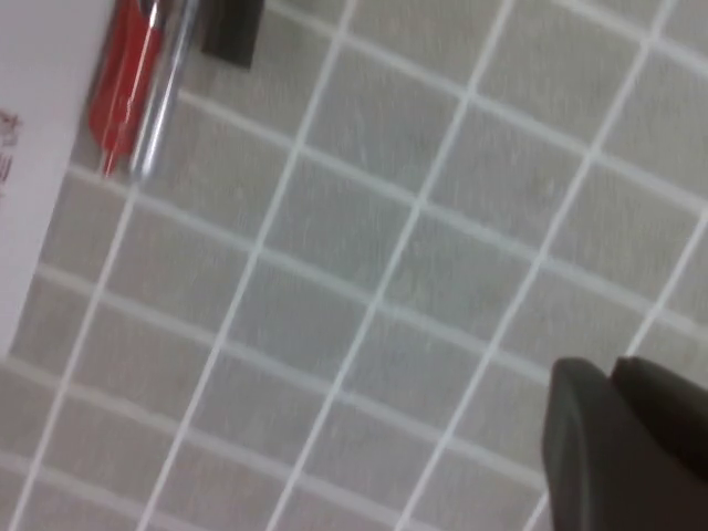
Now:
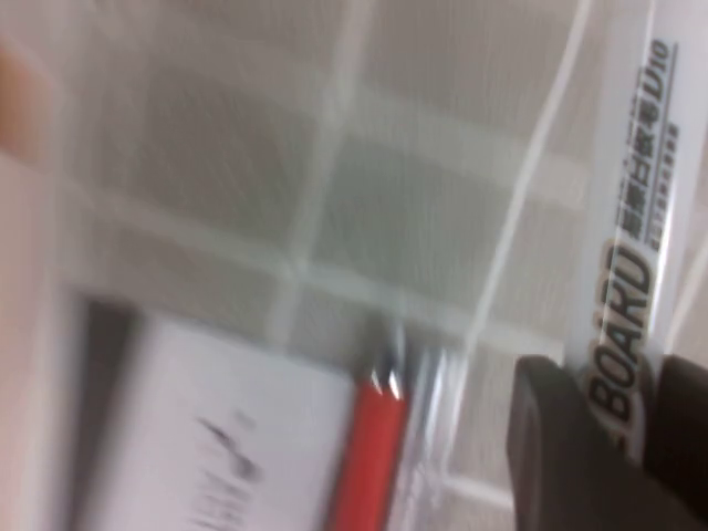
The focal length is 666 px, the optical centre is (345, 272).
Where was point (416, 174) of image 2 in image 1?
out of view
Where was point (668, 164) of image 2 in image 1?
out of view
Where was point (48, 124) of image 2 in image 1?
out of view
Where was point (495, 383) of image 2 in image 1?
out of view
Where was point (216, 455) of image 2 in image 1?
out of view
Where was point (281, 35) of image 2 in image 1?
out of view
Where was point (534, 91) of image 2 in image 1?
out of view
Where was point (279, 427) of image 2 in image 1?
out of view
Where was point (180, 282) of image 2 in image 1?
out of view
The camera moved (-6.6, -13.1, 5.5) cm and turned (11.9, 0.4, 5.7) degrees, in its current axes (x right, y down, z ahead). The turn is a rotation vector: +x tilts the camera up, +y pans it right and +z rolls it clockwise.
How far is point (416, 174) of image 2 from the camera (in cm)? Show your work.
Same point in image 1: out of view, so can't triangulate
Depth ≈ 17.8 cm
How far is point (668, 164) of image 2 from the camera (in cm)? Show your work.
Same point in image 1: out of view, so can't triangulate
Depth ≈ 10.4 cm
